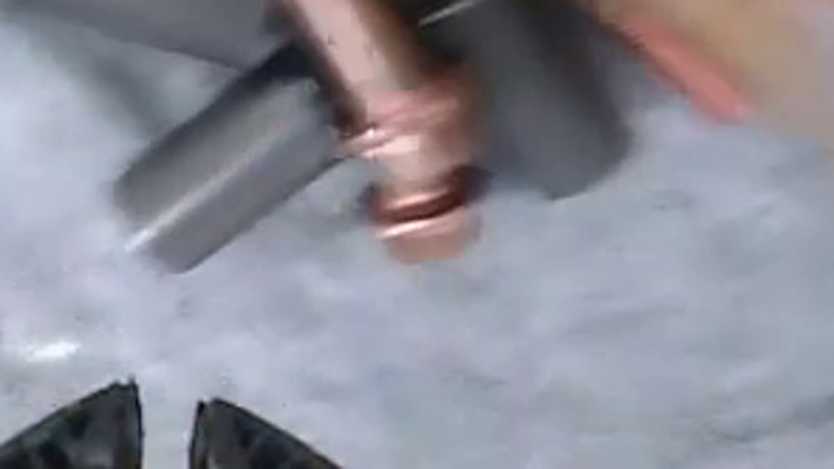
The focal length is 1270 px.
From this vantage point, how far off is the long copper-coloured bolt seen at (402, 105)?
Estimated at 6.6 inches.
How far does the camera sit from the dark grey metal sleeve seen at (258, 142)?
About 6.9 inches from the camera.
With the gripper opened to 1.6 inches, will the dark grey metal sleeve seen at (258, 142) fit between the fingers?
Yes
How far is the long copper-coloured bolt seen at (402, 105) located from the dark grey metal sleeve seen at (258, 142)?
Best guess: 0.8 inches.
